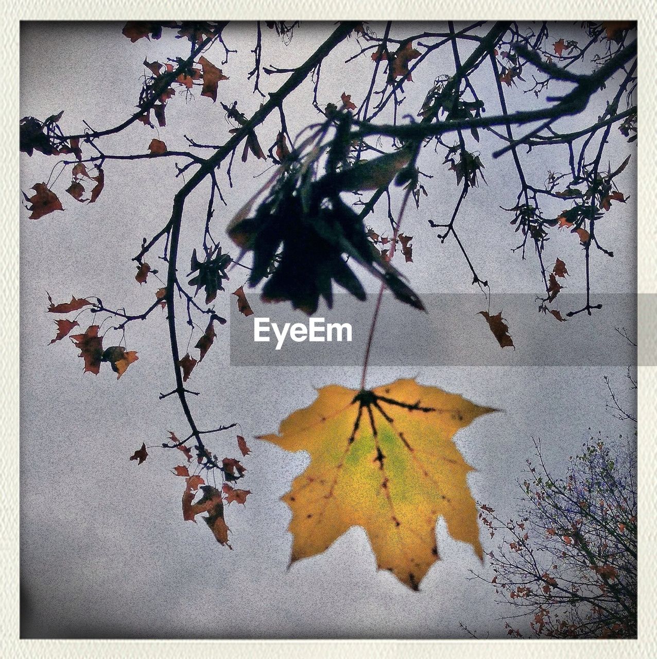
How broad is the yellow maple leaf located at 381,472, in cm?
Roughly 10.8 cm.

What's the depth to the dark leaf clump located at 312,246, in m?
Somewhere near 0.229 m.

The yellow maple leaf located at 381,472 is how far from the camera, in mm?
I'd estimate 229 mm.

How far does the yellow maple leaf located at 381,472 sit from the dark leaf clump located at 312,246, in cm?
Close to 11.9 cm.

